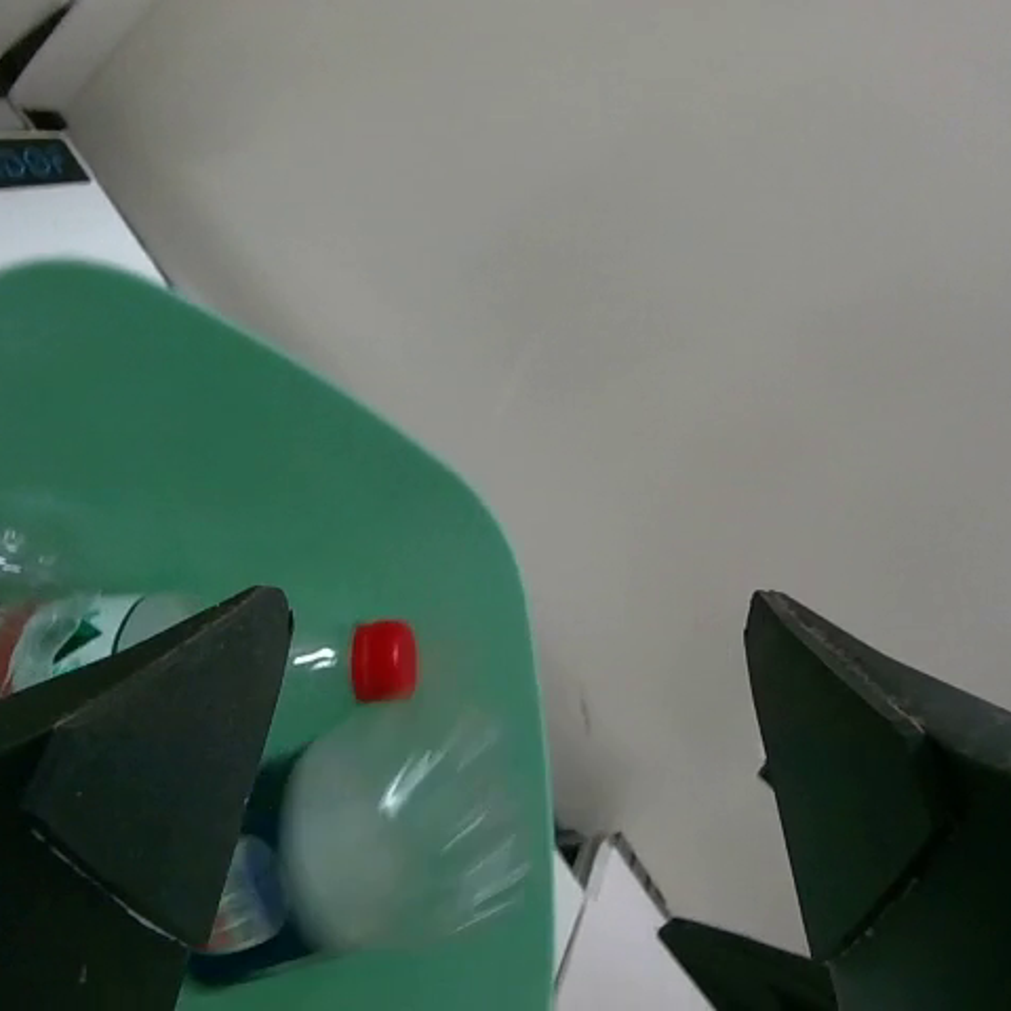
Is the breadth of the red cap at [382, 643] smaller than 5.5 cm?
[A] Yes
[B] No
A

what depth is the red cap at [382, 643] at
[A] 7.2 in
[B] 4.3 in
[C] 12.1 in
C

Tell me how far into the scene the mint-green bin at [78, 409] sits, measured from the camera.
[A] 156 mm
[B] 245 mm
B

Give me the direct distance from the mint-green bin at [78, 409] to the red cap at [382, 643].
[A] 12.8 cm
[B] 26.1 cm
A

